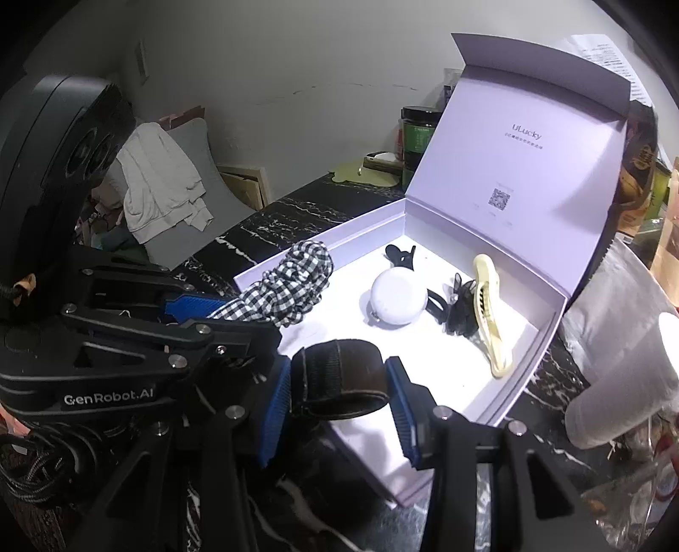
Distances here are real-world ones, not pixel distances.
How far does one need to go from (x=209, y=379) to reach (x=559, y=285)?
342mm

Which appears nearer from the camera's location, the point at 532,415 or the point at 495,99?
the point at 532,415

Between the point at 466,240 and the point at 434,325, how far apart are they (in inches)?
3.96

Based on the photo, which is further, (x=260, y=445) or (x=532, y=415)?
(x=532, y=415)

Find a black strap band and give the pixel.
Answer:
(340, 384)

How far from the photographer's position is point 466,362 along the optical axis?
20.5 centimetres

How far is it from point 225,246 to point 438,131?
33.8 cm

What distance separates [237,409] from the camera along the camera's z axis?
78 millimetres

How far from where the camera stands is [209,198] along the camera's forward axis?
87.3 centimetres

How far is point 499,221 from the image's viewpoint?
218mm

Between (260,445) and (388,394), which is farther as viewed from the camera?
(388,394)

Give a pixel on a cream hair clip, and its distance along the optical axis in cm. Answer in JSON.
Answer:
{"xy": [492, 314], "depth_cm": 20.0}

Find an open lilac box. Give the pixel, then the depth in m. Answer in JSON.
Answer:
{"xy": [547, 336], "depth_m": 0.162}

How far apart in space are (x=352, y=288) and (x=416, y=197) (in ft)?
0.448

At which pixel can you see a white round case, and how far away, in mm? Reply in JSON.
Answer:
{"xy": [398, 297], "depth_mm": 219}

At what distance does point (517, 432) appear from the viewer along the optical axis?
60mm

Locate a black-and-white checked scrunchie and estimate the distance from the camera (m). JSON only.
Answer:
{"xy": [293, 283], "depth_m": 0.139}

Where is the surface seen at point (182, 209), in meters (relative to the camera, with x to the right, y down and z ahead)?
(-0.564, -0.307, 0.795)

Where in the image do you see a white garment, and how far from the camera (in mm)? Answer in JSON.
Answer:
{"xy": [159, 182], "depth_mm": 700}

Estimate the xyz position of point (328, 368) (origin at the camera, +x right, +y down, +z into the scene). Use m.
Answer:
(-0.004, 0.029, 0.099)

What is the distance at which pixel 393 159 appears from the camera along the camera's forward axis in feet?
1.566

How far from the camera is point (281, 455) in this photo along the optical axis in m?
0.169

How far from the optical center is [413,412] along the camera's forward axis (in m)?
0.078
